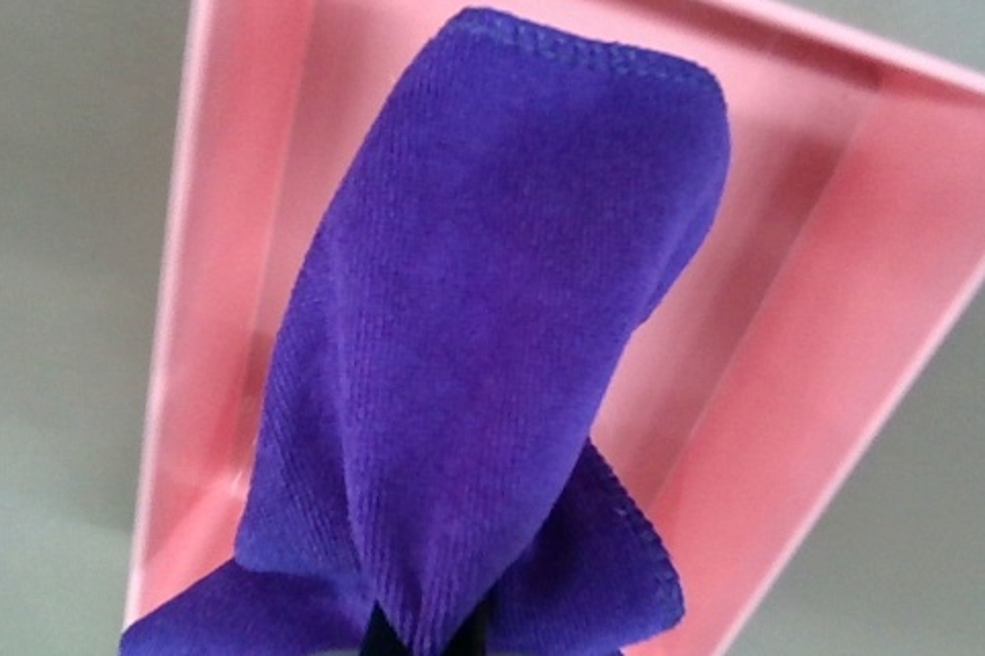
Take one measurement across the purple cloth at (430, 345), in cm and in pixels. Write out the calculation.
True span ≈ 10.5 cm
Endpoints: (400, 634), (465, 10)
Span in pixels = √((465 - 400)² + (634 - 10)²) = 627 px
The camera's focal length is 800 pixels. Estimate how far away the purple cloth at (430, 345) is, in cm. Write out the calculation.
Distance = focal length × true span / span in pixels = 800 × 10.5 / 627 = 13.4 cm
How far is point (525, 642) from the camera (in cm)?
14.4
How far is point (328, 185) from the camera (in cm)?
33.0
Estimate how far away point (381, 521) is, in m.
0.134
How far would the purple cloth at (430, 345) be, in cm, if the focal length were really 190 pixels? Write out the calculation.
Distance = focal length × true span / span in pixels = 190 × 10.5 / 627 = 3.2 cm
